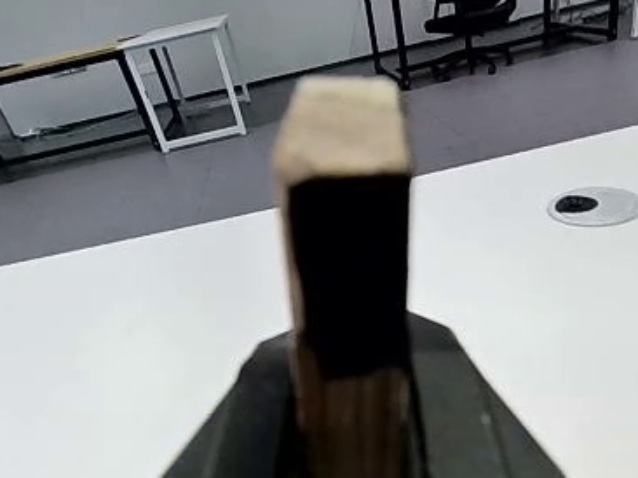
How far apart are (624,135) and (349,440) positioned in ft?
1.427

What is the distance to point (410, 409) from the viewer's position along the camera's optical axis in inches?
2.57

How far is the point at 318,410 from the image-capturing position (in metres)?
0.061

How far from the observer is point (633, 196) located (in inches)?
13.32

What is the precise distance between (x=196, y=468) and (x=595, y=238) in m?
0.299

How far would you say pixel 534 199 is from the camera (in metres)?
0.356

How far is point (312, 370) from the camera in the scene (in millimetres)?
60

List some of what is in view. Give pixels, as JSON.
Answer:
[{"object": "round cable port", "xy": [597, 204]}]

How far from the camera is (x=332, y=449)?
6.4cm

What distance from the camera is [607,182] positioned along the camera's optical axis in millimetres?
361

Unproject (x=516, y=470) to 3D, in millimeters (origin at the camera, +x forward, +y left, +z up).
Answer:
(56, -22, -26)

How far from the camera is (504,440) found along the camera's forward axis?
0.059m

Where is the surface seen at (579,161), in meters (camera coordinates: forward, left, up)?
(0.396, -0.189, 0.055)
